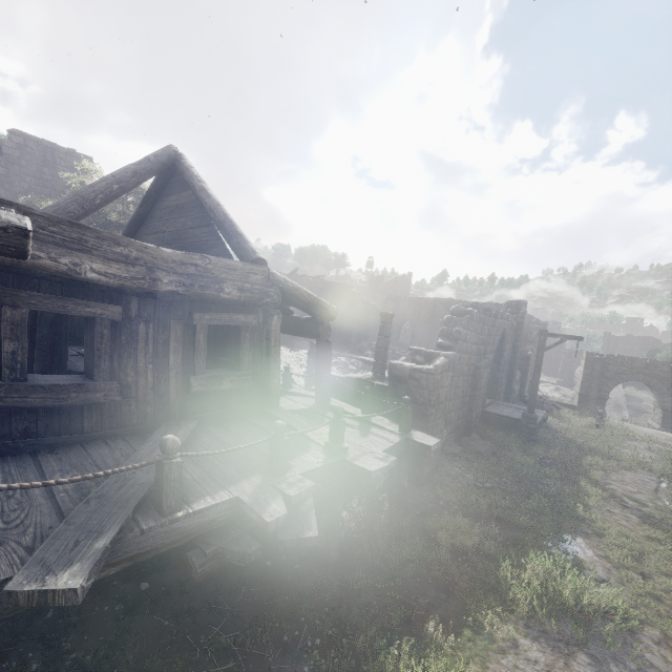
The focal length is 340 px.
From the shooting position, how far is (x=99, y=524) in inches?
122

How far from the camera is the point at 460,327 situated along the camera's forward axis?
1162 cm

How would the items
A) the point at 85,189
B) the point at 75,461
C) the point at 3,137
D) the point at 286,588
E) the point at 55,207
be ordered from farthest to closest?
1. the point at 3,137
2. the point at 85,189
3. the point at 55,207
4. the point at 286,588
5. the point at 75,461

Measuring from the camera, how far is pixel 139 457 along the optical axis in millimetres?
4371

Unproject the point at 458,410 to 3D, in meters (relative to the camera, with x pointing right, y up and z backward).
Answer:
(4.51, -2.73, -12.38)

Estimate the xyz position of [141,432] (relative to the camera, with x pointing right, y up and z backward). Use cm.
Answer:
(-308, -152, -531)

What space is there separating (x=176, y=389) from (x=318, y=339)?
12.6 ft

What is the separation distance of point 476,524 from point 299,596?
417 centimetres

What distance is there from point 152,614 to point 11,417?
314 cm

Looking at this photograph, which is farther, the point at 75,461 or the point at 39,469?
the point at 75,461

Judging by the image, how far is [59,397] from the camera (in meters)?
4.48

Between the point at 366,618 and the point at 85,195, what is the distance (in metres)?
8.95

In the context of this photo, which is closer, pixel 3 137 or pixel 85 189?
pixel 85 189

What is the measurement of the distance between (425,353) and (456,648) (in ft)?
22.9

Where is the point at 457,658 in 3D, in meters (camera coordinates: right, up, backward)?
(1.54, -4.11, -4.27)

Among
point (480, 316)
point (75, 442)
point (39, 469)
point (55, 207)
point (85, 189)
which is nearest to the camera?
point (39, 469)

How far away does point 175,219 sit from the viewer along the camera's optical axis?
364 inches

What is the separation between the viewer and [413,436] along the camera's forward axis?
24.3 feet

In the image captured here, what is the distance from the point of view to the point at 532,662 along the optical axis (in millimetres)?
4359

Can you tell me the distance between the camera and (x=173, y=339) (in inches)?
223

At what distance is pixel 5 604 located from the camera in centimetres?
240

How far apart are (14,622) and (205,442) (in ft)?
9.38
